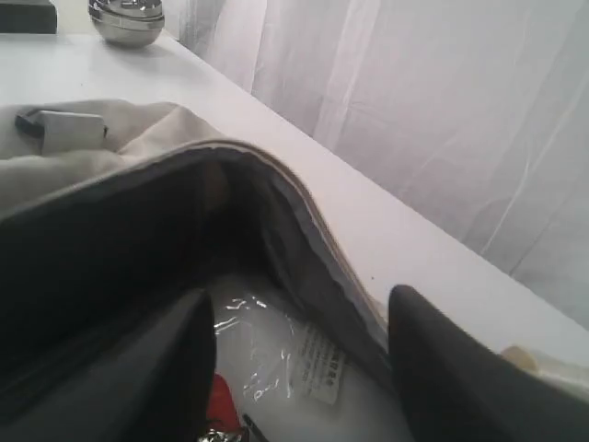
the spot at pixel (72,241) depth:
10.9 inches.
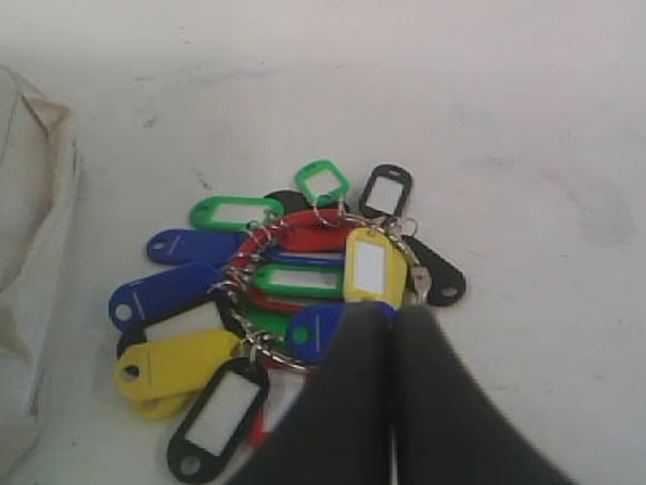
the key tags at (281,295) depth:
13.2 inches.
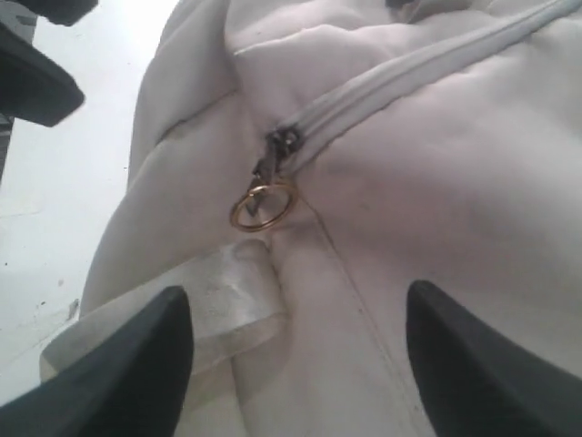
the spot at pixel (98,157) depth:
15.4 inches.
